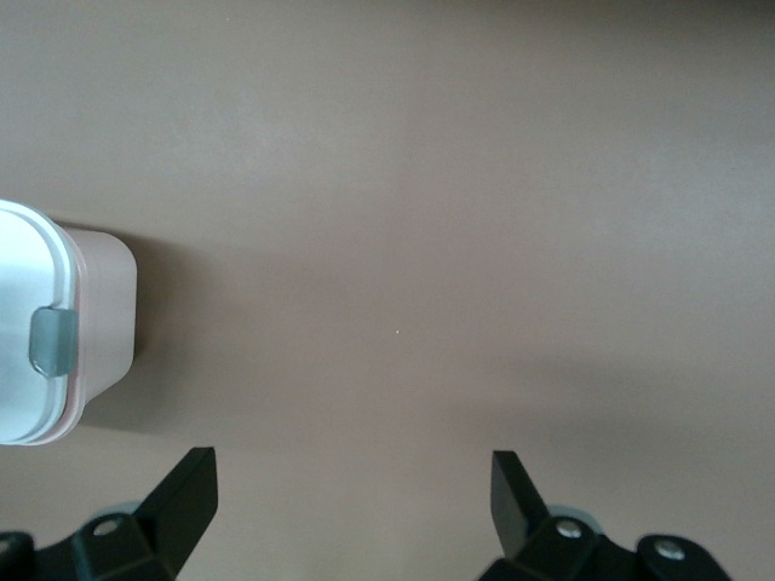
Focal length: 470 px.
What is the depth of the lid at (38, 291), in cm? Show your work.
True span ≈ 21.9 cm
Opposite edges: (38, 212), (38, 436)
Span in pixels = 436 − 212 = 224 px
Depth = focal length × true span / span in pixels = 470 × 21.9 / 224 = 46.0 cm
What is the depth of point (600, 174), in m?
0.54
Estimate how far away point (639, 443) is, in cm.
58.4
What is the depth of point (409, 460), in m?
0.60
